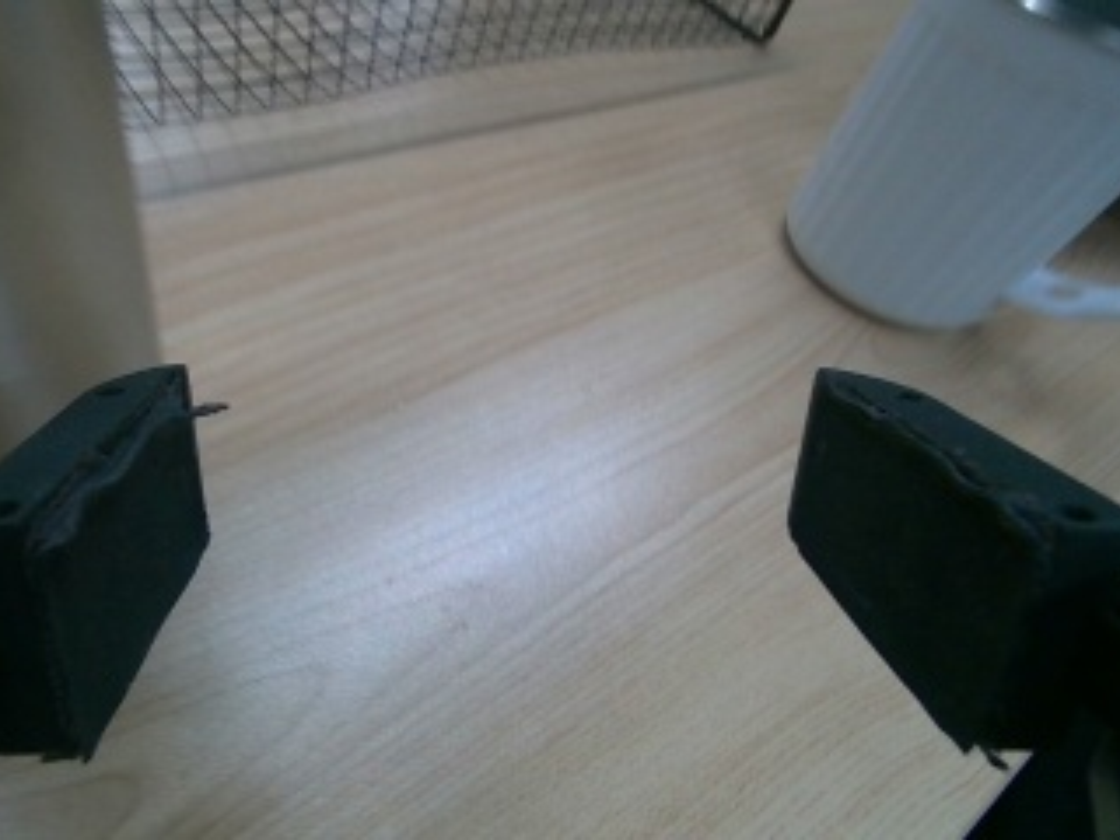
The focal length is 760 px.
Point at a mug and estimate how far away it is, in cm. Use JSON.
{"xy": [995, 169], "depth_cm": 21.9}
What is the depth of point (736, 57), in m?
0.385
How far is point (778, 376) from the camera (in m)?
0.242
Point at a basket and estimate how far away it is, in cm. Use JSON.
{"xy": [411, 54], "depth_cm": 32.4}
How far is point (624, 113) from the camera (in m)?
0.327
